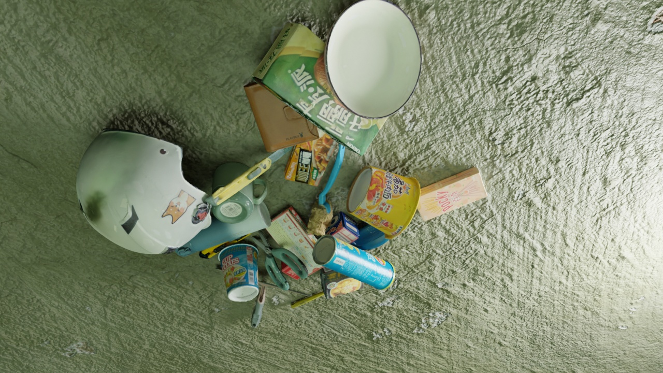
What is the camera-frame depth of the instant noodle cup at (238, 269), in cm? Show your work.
Edge pixels: (239, 243), (239, 301)
Actual size across the line of sight ~ 13.7 cm
Size in the image = 301 - 243 = 58 px
Focal length ~ 480 px
Depth = focal length * actual size / size in the image = 480 * 13.7 / 58 = 113.4 cm
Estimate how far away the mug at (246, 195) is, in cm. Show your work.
Edge pixels: (236, 162), (236, 223)
Actual size across the line of sight ~ 12.3 cm
Size in the image = 223 - 162 = 61 px
Depth = focal length * actual size / size in the image = 480 * 12.3 / 61 = 96.8 cm
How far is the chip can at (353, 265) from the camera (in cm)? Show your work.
Edge pixels: (314, 245), (393, 280)
Actual size across the line of sight ~ 19.6 cm
Size in the image = sqrt((393 - 314)**2 + (280 - 245)**2) = 86 px
Depth = focal length * actual size / size in the image = 480 * 19.6 / 86 = 109.4 cm
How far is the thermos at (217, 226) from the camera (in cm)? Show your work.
Edge pixels: (175, 250), (270, 217)
Actual size across the line of sight ~ 22.1 cm
Size in the image = sqrt((270 - 175)**2 + (250 - 217)**2) = 101 px
Depth = focal length * actual size / size in the image = 480 * 22.1 / 101 = 105.0 cm
